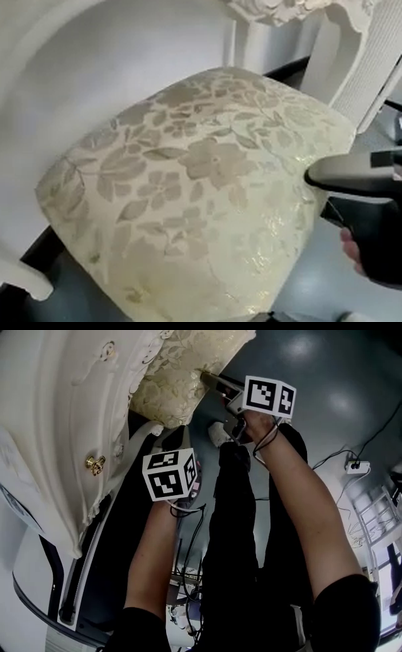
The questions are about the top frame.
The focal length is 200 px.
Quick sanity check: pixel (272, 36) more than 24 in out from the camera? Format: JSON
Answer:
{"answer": true}
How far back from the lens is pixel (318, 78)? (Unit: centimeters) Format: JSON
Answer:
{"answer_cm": 86.1}
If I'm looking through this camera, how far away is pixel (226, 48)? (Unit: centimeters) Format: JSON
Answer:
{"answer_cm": 78.6}
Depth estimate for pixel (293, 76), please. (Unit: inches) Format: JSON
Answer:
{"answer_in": 53.6}
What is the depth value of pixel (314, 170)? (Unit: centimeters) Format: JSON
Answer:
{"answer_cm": 16.8}
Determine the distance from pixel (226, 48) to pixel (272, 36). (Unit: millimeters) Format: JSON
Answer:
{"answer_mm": 338}
